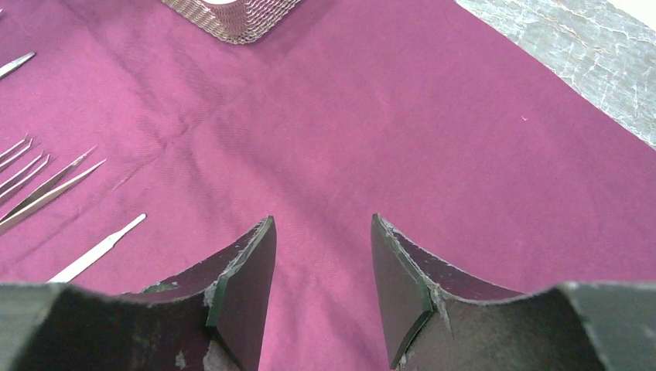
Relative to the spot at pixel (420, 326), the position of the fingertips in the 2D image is higher.
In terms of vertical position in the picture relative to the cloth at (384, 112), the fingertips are further down.
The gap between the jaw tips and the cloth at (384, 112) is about 190 millimetres.
